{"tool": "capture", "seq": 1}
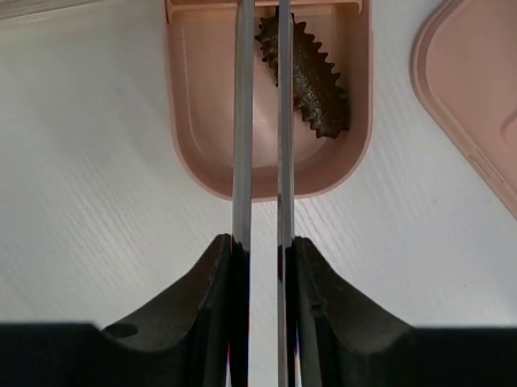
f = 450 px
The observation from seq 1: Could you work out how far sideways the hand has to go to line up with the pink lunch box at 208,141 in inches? 1.4 inches left
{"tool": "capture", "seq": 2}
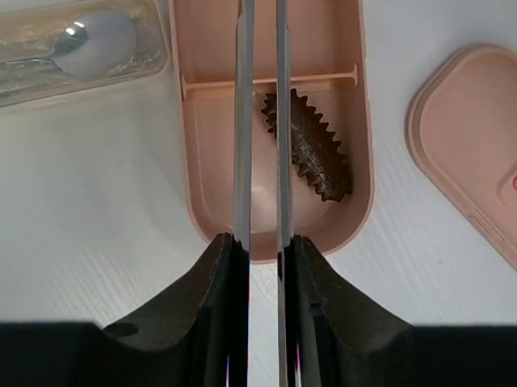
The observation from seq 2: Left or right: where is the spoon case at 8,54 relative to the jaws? left
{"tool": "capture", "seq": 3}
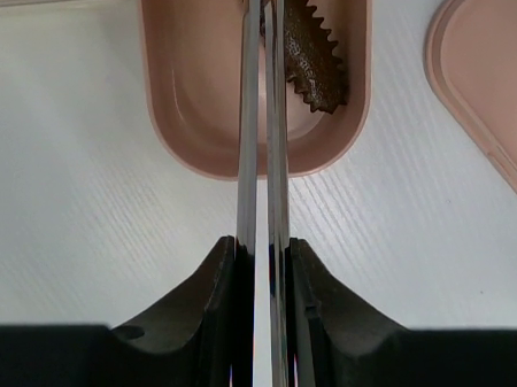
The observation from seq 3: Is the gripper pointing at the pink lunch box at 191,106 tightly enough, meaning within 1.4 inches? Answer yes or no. no
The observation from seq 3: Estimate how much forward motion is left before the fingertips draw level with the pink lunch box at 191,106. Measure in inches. 4.1 inches
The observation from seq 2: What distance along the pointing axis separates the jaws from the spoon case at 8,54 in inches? 5.0 inches
